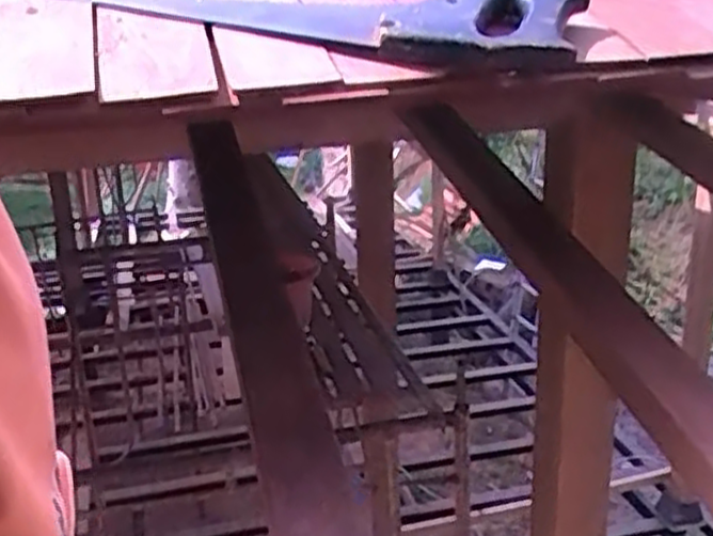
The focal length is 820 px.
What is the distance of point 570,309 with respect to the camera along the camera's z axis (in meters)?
0.93

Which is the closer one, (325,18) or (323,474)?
(325,18)

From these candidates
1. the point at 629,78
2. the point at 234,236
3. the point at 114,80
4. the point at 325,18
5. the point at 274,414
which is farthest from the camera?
the point at 234,236

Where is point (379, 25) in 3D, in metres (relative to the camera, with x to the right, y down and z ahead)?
(0.017, -0.181, 0.609)

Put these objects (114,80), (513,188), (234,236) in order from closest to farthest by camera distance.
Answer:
(114,80), (234,236), (513,188)

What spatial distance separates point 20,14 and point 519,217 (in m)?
0.67

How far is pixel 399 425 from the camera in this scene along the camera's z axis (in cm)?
237.9

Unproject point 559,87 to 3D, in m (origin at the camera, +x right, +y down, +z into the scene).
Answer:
(0.165, -0.147, 0.666)

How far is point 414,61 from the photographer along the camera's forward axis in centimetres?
58.9

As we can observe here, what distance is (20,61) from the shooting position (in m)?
0.58

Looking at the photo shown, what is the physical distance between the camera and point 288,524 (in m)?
0.68

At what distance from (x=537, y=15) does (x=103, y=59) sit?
0.33 meters

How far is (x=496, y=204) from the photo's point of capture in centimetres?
111.2

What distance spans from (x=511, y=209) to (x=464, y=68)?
0.50 m

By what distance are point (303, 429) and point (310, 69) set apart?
0.35m

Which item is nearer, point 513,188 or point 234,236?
point 234,236

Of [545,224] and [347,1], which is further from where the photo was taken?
[545,224]

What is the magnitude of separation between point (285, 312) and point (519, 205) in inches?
14.58

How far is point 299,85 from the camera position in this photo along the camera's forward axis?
59.1 cm

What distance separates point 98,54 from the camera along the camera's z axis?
1.922 feet

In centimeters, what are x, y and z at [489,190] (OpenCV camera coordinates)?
(18.8, -10.9, 115.8)

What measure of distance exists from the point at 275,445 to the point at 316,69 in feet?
1.13

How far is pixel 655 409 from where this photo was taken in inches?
30.17
